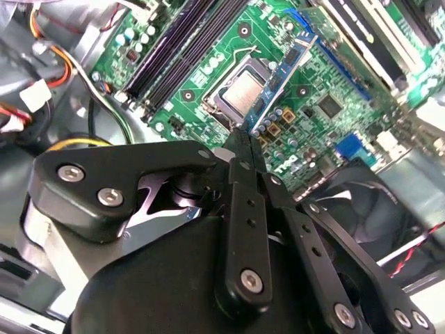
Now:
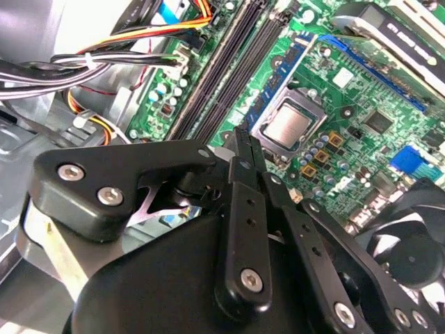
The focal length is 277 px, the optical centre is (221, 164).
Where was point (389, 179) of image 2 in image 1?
[333, 164]
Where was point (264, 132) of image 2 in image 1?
[223, 96]
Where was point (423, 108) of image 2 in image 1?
[369, 99]
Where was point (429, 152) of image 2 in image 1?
[370, 143]
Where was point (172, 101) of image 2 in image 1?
[138, 47]
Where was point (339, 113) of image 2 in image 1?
[295, 90]
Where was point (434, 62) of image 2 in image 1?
[372, 40]
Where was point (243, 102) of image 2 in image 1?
[207, 63]
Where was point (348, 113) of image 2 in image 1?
[303, 92]
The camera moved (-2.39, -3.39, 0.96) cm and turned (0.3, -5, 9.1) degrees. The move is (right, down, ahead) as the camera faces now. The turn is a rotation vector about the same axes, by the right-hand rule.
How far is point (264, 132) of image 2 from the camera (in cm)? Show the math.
Match in image 1: (223, 96)
Lens distortion: small
Without the rotation = (223, 96) rotated by (-0.3, 5, -9.1) degrees = (236, 96)
Shift in y = 96 − 132 = -36 px
Pixels from centre = 96 − 164 = -68 px
Depth = (focal length × move down − pixels from centre × move ahead) ÷ shift = (277 × (-3.39) − (-68) × 0.96) ÷ (-36) = (-939.03 − (-65.28)) ÷ (-36) = -873.75 ÷ (-36) = 24.3 cm
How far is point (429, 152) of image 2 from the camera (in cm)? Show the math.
Match in image 1: (370, 143)
Lens distortion: small
Without the rotation = (370, 143) rotated by (-0.3, 5, -9.1) degrees = (397, 117)
Shift in y = 117 − 152 = -35 px
Pixels from centre = 117 − 164 = -47 px
Depth = (focal length × move down − pixels from centre × move ahead) ÷ shift = (277 × (-3.39) − (-47) × 0.96) ÷ (-35) = (-939.03 − (-45.12)) ÷ (-35) = -893.91 ÷ (-35) = 25.5 cm
